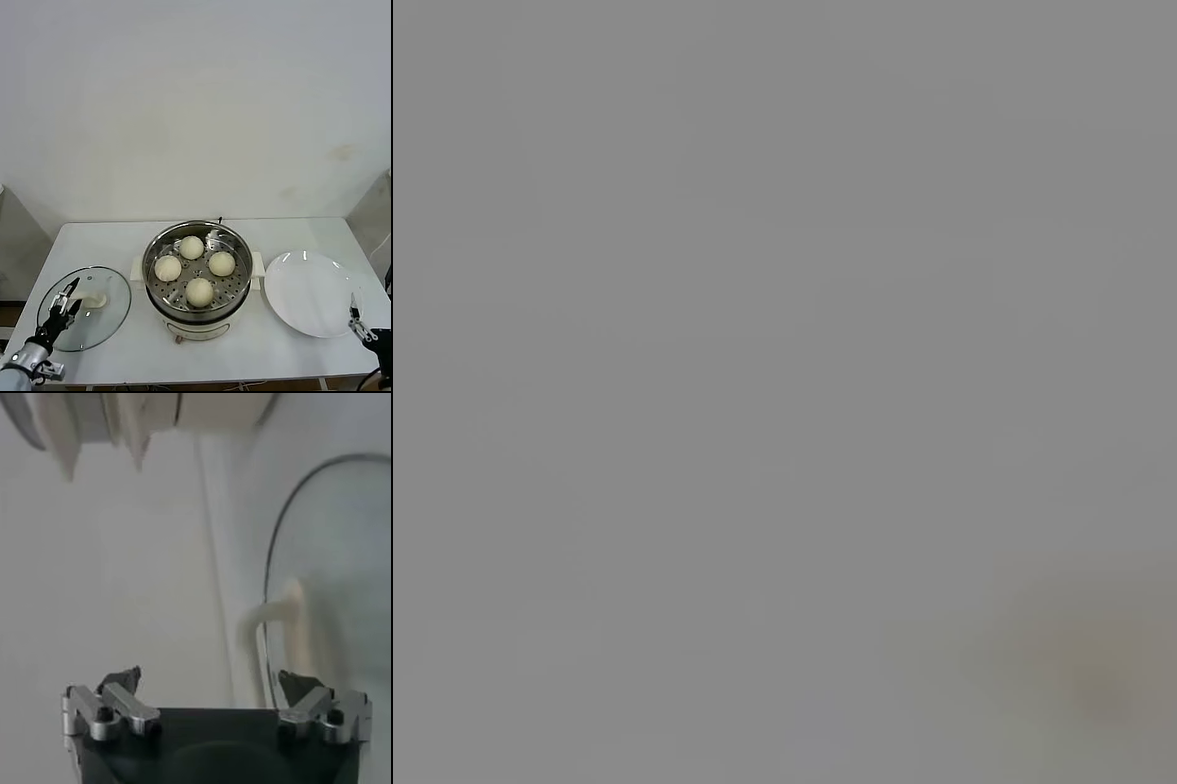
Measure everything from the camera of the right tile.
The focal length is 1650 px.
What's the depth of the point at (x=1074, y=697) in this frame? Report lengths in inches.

27.4 in

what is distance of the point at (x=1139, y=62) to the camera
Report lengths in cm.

72.5 cm

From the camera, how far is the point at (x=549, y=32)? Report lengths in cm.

71.3 cm

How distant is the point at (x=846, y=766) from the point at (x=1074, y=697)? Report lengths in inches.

4.1 in

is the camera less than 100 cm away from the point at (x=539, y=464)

Yes

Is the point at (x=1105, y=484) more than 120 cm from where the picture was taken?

No

